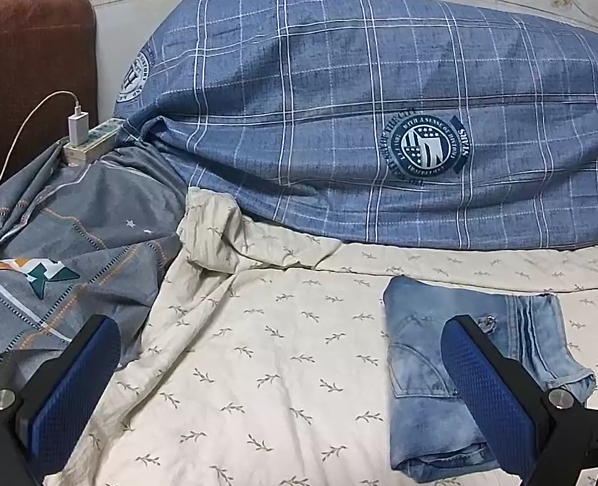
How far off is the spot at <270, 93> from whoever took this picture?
62.9 cm, roughly.
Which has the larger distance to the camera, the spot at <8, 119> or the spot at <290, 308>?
The spot at <8, 119>, I'd say.
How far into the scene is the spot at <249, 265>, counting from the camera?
About 55.9 cm from the camera.
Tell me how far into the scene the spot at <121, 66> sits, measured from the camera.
Estimated at 91.5 cm.
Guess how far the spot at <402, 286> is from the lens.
That's 43.1 cm.
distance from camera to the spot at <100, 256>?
About 42.0 cm.
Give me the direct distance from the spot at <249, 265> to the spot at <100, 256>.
21.9 cm
